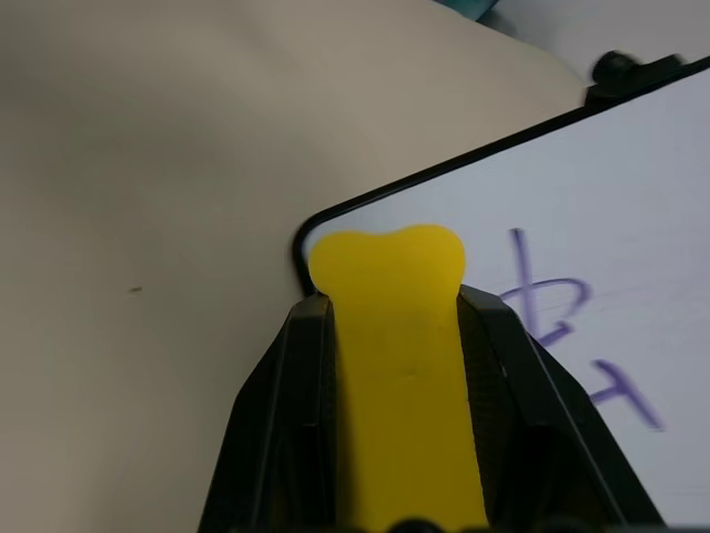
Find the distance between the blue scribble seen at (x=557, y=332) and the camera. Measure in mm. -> 112 millimeters
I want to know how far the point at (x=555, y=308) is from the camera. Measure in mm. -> 116 millimeters
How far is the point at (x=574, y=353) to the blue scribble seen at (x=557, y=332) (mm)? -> 6 millimeters
